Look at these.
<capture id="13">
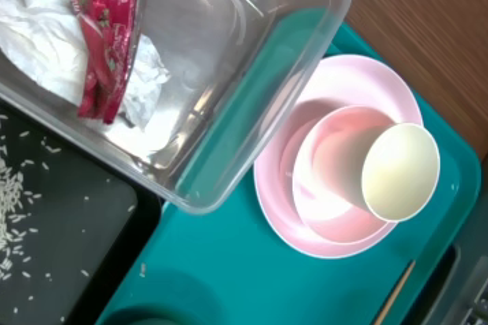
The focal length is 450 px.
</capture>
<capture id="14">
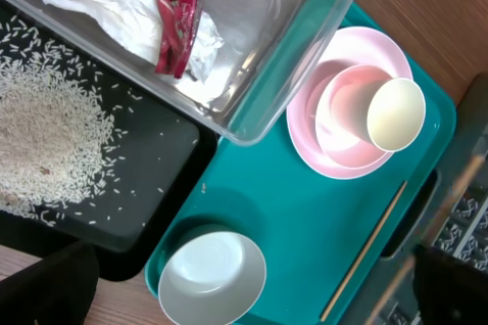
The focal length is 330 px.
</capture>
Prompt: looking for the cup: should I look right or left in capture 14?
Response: right

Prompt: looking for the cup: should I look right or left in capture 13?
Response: right

